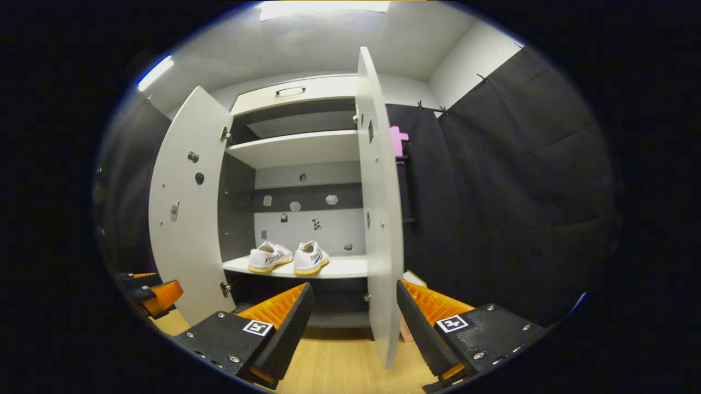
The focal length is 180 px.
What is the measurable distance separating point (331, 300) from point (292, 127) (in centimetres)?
88.1

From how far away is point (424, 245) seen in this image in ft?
2.819

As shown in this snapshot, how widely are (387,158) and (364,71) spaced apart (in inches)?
10.15

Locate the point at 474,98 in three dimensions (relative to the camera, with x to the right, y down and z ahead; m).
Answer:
(0.745, -0.706, 0.679)

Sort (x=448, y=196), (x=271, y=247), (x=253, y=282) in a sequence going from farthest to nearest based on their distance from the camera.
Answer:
(x=448, y=196) > (x=253, y=282) > (x=271, y=247)

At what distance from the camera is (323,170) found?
786 mm

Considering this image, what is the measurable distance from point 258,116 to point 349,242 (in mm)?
722

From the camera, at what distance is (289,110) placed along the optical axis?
0.561 metres

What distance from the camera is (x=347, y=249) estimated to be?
74.8cm

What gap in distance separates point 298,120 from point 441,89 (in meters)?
1.833

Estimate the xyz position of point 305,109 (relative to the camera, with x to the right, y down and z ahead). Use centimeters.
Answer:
(-17.7, -40.2, 57.4)

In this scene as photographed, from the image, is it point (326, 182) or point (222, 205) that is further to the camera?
point (326, 182)

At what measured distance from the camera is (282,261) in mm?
508

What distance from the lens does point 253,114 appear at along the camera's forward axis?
20.66 inches

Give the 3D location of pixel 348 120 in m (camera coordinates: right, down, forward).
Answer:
(-0.014, -0.404, 0.696)

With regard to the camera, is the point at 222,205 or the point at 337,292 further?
the point at 337,292

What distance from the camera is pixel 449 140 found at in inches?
38.52

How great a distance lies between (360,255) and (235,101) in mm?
920

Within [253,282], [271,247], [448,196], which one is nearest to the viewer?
[271,247]

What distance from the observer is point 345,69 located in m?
1.559

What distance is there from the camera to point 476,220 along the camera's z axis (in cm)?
76.6

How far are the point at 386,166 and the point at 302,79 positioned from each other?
2.150ft

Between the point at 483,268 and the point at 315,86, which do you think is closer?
the point at 315,86
